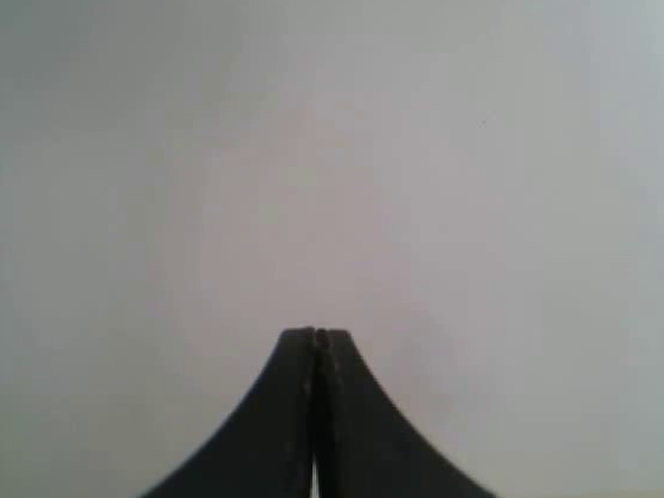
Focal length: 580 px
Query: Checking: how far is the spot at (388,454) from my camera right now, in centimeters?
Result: That's 7.5 cm.
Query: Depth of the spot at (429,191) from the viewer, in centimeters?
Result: 74.8 cm from the camera.
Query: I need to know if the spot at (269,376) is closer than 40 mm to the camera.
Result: No
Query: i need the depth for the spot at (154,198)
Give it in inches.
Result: Maybe 25.3 in.
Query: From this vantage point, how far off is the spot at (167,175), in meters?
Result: Around 0.643 m.
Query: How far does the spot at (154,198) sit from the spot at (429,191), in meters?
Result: Approximately 0.340 m.
